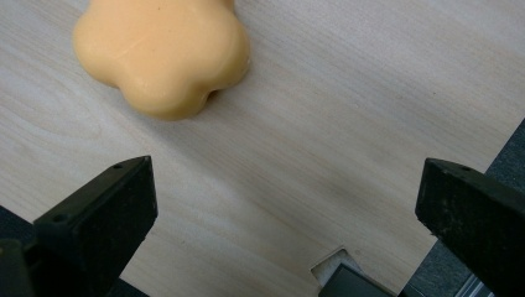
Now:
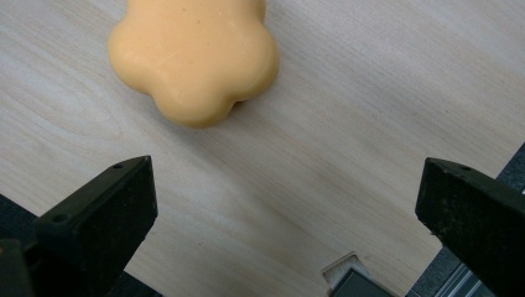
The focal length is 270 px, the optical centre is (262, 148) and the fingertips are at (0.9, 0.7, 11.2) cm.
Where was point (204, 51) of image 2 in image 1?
[167, 38]
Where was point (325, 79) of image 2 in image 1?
[303, 66]
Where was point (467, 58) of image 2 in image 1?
[452, 36]
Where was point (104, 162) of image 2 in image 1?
[86, 161]
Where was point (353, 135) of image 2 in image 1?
[336, 123]
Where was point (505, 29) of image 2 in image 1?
[503, 9]
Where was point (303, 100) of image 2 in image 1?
[282, 89]
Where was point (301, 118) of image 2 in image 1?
[280, 107]
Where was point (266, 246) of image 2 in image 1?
[252, 243]
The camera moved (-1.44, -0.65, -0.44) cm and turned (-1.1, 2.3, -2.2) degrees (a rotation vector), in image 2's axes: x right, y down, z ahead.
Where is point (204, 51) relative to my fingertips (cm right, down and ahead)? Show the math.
Same point in image 1: (167, 38)
Lens distortion: small
Corrected for the turn = (167, 38) rotated by (1.1, -2.3, 2.2) degrees = (158, 26)
Parallax in x = 158 - 204 = -46 px
Pixels from centre = 158 - 262 = -104 px
Depth = (focal length · move right - pixels from centre · move ahead) / parallax = (270 · (-1.44) - (-104) · (-0.44)) / (-46) = (-388.8 - 45.76) / (-46) = -434.56 / (-46) = 9.4 cm
Right of the camera = (x - centre x) · depth / focal length = (204 - 262) · 9.4 / 270 = -2.0 cm
Down from the camera = (y - centre y) · depth / focal length = (51 - 148) · 9.4 / 270 = -3.4 cm
Offset = (right, down, depth) - fingertips = (-2.0, -3.4, 9.4) - (0.9, 0.7, 11.2) = (-2.9, -4.1, -1.8) cm
Would the fingertips close on that exact spot? no
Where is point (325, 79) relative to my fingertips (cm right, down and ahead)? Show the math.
Same point in image 1: (303, 66)
Lens distortion: small
Corrected for the turn = (303, 66) rotated by (1.1, -2.3, 2.2) degrees = (295, 62)
Parallax in x = 295 - 325 = -30 px
Pixels from centre = 295 - 262 = 33 px
Depth = (focal length · move right - pixels from centre · move ahead) / parallax = (270 · (-1.44) - 33 · (-0.44)) / (-30) = (-388.8 - (-14.52)) / (-30) = -374.28 / (-30) = 12.5 cm
Right of the camera = (x - centre x) · depth / focal length = (325 - 262) · 12.5 / 270 = 2.9 cm
Down from the camera = (y - centre y) · depth / focal length = (79 - 148) · 12.5 / 270 = -3.2 cm
Offset = (right, down, depth) - fingertips = (2.9, -3.2, 12.5) - (0.9, 0.7, 11.2) = (2.0, -3.9, 1.3) cm
Would the fingertips close on that exact spot? no
